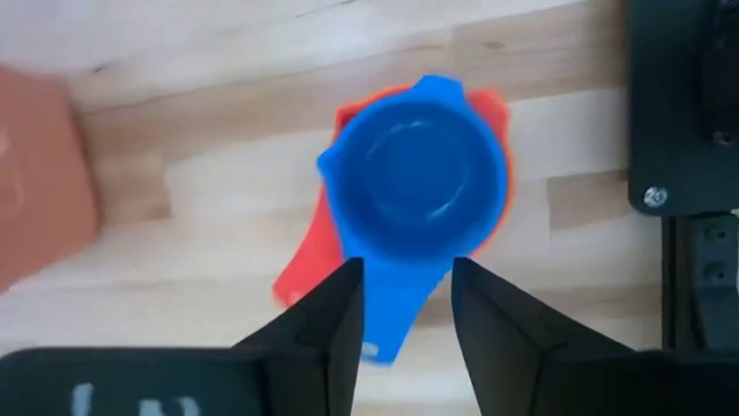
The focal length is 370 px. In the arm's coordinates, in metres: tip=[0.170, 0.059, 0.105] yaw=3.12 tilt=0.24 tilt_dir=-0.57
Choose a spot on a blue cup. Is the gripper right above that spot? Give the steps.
Blue cup: at (422, 179)
Spot straight below the gripper: (427, 218)
Error right in the image ≈ -0.003 m
Error up in the image ≈ 0.018 m
Image right, in the arm's axes = (cos(yaw), sin(yaw)) = (cos(3.12), sin(3.12)) = (-1.000, 0.022)
Image up, in the arm's axes = (-sin(yaw), cos(yaw)) = (-0.022, -1.000)
Move = error right × image right + error up × image up = -0.003 × (-1.000, 0.022) + 0.018 × (-0.022, -1.000) = (0.003, -0.018) m
Goal = tip + move = (0.170, 0.059) + (0.003, -0.018) = (0.173, 0.041) m
Distance to move = √(0.003² + (-0.018)²) = 0.018 m
Lined up (within 0.02 m)? 0.018 < 0.02, so yes
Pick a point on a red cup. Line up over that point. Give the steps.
Red cup: at (303, 264)
Spot straight below the gripper: (427, 218)
Error right in the image ≈ -0.062 m
Error up in the image ≈ -0.026 m
Image right, in the arm's axes = (cos(yaw), sin(yaw)) = (cos(3.12), sin(3.12)) = (-1.000, 0.022)
Image up, in the arm's axes = (-sin(yaw), cos(yaw)) = (-0.022, -1.000)
Move = error right × image right + error up × image up = -0.062 × (-1.000, 0.022) + (-0.026) × (-0.022, -1.000) = (0.063, 0.025) m
Goal = tip + move = (0.170, 0.059) + (0.063, 0.025) = (0.233, 0.084) m
Distance to move = √(0.063² + 0.025²) = 0.068 m
Lined up already (within 0.02 m)? 0.068 ≥ 0.02, so no
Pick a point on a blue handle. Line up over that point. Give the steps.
Blue handle: at (398, 319)
Spot straight below the gripper: (427, 218)
Error right in the image ≈ -0.012 m
Error up in the image ≈ -0.050 m
Image right, in the arm's axes = (cos(yaw), sin(yaw)) = (cos(3.12), sin(3.12)) = (-1.000, 0.022)
Image up, in the arm's axes = (-sin(yaw), cos(yaw)) = (-0.022, -1.000)
Move = error right × image right + error up × image up = -0.012 × (-1.000, 0.022) + (-0.050) × (-0.022, -1.000) = (0.013, 0.050) m
Goal = tip + move = (0.170, 0.059) + (0.013, 0.050) = (0.183, 0.109) m
Distance to move = √(0.013² + 0.050²) = 0.052 m
Lined up already (within 0.02 m)? 0.052 ≥ 0.02, so no
